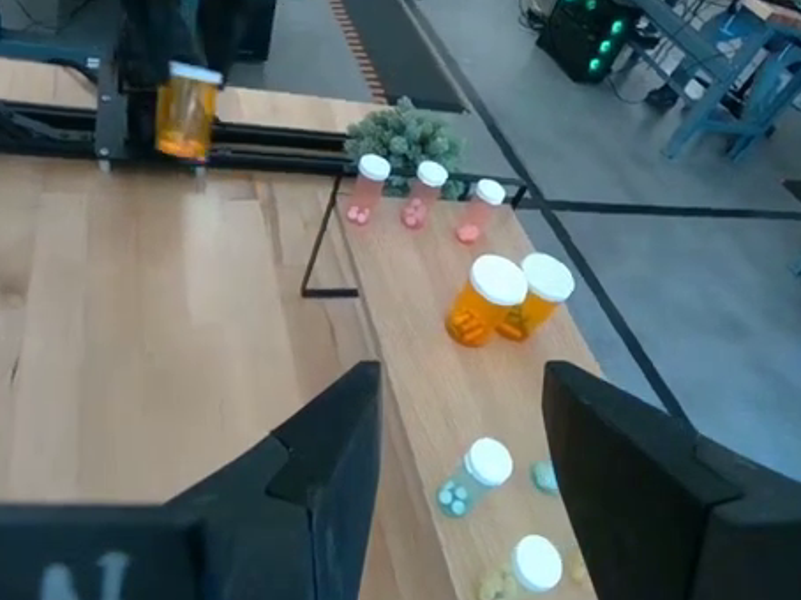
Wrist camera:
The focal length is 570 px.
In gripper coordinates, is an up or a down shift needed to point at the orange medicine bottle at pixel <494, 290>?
down

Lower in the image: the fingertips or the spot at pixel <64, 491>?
the spot at pixel <64, 491>

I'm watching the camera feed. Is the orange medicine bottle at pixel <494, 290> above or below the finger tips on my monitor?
above

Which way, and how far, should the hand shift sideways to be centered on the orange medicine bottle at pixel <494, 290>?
right 5.8 centimetres

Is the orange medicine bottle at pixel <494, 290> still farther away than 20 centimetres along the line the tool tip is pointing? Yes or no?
yes

